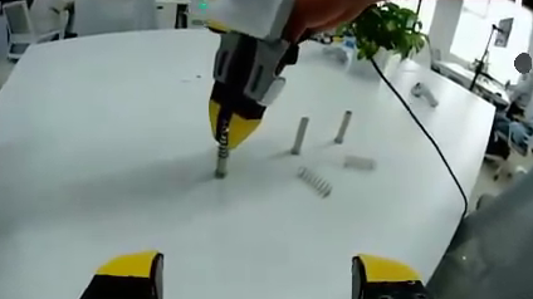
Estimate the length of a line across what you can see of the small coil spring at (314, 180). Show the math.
Physical size ≈ 5.4 cm
Edge pixels: (299, 169), (330, 193)
Size in pixels = √((330 − 299)² + (193 − 169)²) = 39 px
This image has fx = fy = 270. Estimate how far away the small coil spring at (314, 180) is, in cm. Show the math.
Distance = focal length × physical size ÷ size in pixels = 270 × 5.4 ÷ 39 = 37.4 cm
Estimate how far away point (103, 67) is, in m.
0.580
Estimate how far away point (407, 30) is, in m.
0.780
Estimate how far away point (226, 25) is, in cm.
19.9
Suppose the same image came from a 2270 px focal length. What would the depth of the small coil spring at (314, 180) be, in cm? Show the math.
Distance = focal length × physical size ÷ size in pixels = 2270 × 5.4 ÷ 39 = 314.3 cm
